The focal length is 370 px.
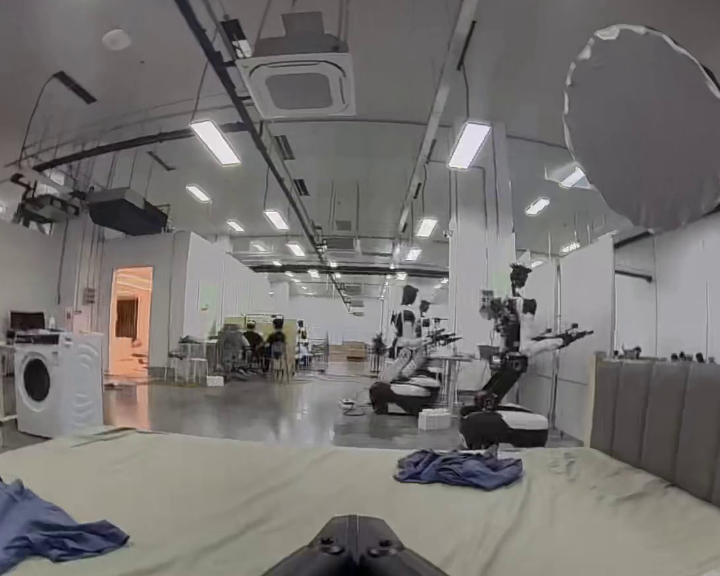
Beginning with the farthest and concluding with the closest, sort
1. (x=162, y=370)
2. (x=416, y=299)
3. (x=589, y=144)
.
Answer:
(x=162, y=370) → (x=416, y=299) → (x=589, y=144)

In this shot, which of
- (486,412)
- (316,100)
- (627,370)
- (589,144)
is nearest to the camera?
(627,370)

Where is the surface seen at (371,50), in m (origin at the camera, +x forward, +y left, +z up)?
(5.170, -0.172, 3.733)

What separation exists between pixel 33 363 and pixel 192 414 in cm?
204.0

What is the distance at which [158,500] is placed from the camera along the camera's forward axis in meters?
0.626

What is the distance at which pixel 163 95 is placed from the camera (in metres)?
5.699

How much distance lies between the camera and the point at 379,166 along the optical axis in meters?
8.453

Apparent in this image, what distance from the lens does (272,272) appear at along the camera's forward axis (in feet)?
27.773

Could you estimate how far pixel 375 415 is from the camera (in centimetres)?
420.9

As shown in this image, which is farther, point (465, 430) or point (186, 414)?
point (186, 414)

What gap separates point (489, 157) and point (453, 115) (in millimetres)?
1063

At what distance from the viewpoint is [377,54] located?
526.2 cm

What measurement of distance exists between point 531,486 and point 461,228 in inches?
248.90

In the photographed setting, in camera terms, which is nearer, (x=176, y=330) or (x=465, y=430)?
(x=465, y=430)

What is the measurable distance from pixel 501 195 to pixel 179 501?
7143 millimetres

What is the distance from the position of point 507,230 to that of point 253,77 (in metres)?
5.078

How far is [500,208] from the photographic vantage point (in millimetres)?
6672

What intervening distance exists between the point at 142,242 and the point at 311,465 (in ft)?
26.186

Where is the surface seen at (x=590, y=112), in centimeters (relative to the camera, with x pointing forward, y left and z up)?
(134.1, -97.6, 81.3)

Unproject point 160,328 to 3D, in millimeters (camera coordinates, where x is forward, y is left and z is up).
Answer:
(7086, 4165, -698)

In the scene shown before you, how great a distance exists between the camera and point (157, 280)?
7248 mm

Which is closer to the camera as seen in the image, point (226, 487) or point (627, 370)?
point (226, 487)

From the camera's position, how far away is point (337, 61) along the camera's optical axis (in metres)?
3.066
